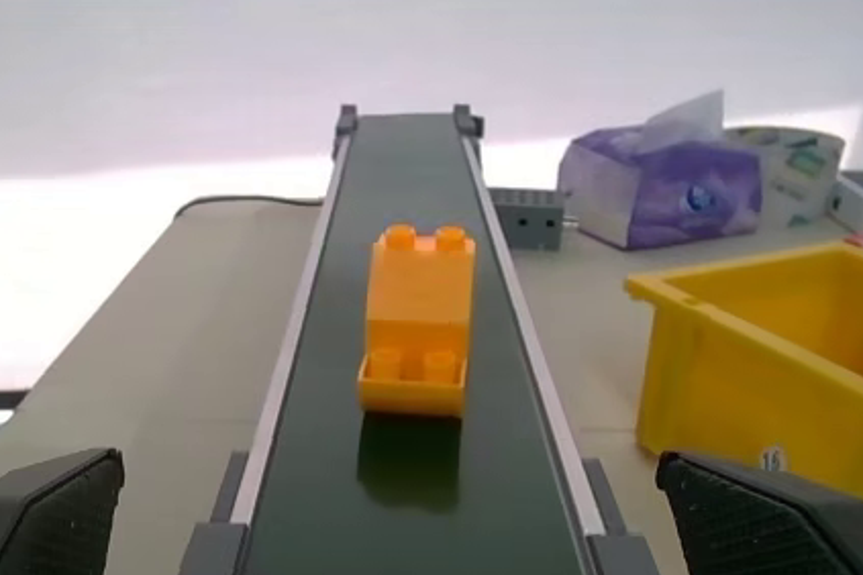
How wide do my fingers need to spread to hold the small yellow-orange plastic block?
25mm

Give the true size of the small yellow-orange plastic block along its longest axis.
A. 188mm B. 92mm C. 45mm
C

